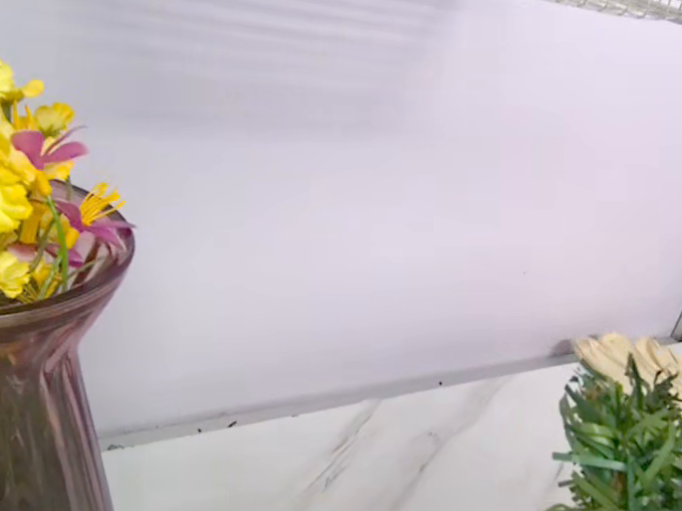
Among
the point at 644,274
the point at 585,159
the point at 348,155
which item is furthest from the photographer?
the point at 644,274

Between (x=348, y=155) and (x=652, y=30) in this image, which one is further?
(x=652, y=30)

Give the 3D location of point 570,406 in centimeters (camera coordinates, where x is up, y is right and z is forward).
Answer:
(-3.6, 5.9, 16.3)

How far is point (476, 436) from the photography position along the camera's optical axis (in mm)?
527

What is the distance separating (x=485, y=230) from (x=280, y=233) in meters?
0.185

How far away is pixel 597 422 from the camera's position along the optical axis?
156 mm

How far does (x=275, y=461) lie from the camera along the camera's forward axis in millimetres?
467

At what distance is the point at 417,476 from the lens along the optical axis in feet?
1.561

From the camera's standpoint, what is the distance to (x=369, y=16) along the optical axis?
1.454 feet

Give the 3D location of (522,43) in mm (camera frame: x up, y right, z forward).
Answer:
(144, 136, 501)

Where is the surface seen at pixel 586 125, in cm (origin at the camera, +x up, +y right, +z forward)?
(10.2, 21.2, 56.6)

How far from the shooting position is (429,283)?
0.565 m

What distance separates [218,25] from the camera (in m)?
0.408

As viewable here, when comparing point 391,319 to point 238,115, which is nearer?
point 238,115

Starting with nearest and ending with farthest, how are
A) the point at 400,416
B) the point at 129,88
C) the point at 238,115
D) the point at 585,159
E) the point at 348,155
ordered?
1. the point at 129,88
2. the point at 238,115
3. the point at 348,155
4. the point at 400,416
5. the point at 585,159

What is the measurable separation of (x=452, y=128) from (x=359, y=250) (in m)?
0.110

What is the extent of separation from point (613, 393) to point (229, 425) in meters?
0.383

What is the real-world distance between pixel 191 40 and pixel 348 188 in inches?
5.54

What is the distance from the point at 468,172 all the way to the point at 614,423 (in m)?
0.392

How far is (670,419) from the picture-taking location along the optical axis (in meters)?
0.160

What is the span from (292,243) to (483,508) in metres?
0.225

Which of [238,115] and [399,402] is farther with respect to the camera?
[399,402]

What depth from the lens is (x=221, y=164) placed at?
44.4 cm
